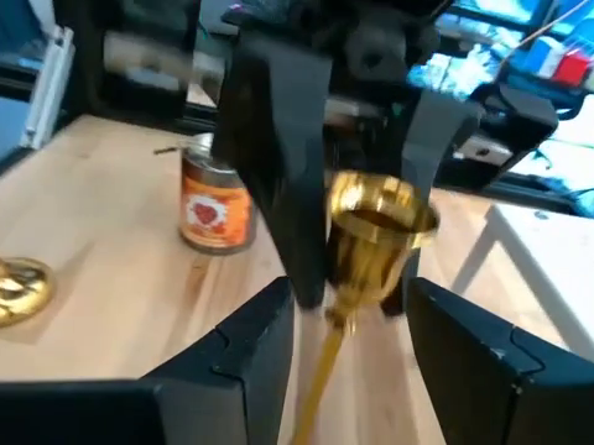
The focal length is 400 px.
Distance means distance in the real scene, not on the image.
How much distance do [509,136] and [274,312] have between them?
145 mm

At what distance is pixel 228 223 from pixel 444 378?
0.990 feet

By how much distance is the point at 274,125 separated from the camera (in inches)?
4.88

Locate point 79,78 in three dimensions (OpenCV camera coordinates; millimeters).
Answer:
(-278, -185, 526)

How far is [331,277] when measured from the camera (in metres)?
0.107

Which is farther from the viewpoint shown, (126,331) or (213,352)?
(126,331)

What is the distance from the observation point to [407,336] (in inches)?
13.64

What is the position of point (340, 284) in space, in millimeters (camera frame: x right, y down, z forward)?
(11, 16, 103)

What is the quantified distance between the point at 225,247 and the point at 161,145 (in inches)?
8.86

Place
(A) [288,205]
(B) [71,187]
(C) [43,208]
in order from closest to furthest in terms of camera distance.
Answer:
1. (A) [288,205]
2. (C) [43,208]
3. (B) [71,187]

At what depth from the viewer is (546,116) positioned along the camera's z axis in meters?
0.160

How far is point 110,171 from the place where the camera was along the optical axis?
1.528 ft

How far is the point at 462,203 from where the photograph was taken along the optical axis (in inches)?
22.18

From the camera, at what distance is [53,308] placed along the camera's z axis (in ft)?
1.011

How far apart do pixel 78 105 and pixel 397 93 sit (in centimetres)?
51.8

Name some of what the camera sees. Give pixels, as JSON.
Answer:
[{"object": "stem", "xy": [324, 352]}]

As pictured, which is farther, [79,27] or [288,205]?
[79,27]

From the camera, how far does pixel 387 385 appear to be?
30.4cm
